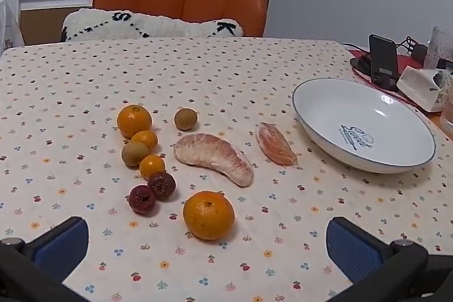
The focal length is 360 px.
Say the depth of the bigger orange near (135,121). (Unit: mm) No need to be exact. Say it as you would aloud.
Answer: three hundred ninety-one millimetres
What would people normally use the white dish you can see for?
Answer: It is normally used for serving or holding food.
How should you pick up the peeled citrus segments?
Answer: Grip them gently, because they are soft and can be crushed or leak juice.
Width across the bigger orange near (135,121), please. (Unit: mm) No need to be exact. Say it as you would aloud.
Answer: thirty-nine millimetres
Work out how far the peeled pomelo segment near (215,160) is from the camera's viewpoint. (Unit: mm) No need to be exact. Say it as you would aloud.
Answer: three hundred seventy-seven millimetres
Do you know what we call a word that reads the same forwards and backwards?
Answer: A word like that is called a palindrome.
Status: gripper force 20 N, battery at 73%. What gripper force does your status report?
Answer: The reported gripper force is 20 N.
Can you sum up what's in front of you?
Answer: Several fruits, including peeled citrus segments, lie on a patterned tablecloth beside a white dish, with my gripper's jaws at the bottom edges.
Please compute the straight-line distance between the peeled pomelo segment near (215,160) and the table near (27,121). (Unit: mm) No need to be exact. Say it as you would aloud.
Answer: two hundred thirty-five millimetres
